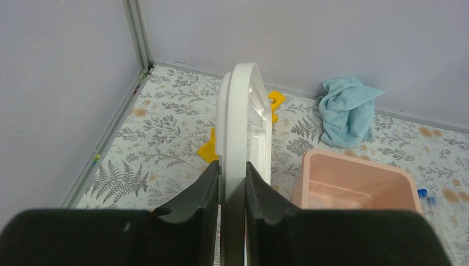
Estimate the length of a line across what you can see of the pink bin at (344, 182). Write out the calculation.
Real size ≈ 22.3 cm
Edge pixels: (298, 178), (415, 182)
Apparent size = √((415 - 298)² + (182 - 178)²) = 117 px
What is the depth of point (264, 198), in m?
0.087
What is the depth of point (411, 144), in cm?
68.0
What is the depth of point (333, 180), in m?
0.512
